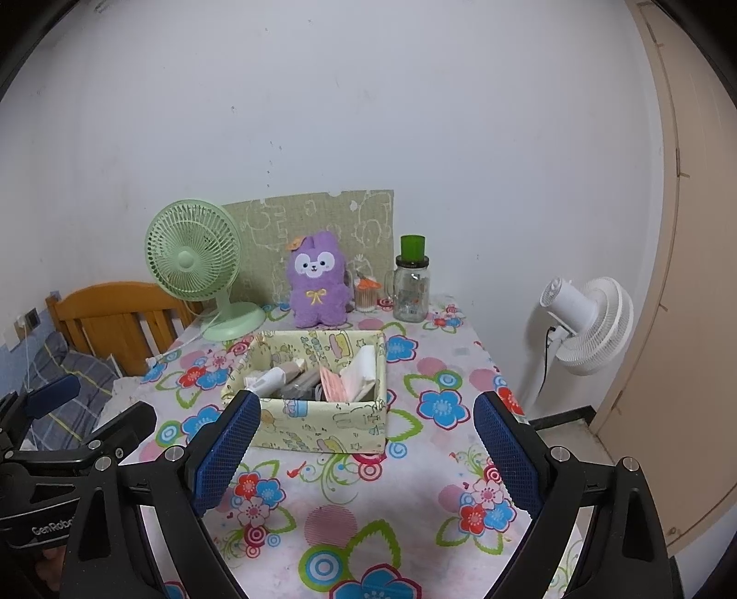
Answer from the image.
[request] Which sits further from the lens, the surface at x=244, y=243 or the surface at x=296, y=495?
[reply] The surface at x=244, y=243, by depth.
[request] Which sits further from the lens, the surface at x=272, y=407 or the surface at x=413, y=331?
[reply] The surface at x=413, y=331, by depth.
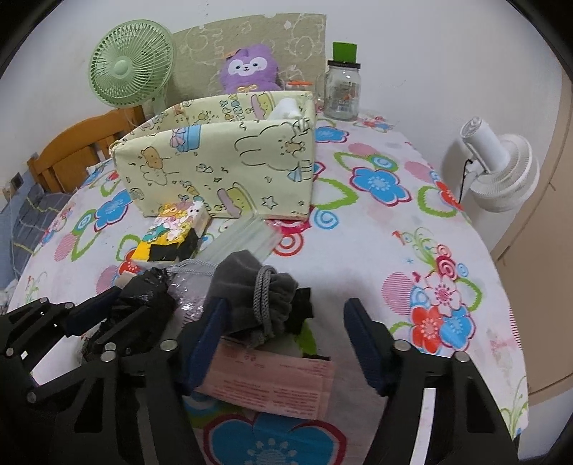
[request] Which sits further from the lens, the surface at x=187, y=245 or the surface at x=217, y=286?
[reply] The surface at x=187, y=245, by depth.
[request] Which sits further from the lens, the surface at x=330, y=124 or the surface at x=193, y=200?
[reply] The surface at x=330, y=124, by depth.
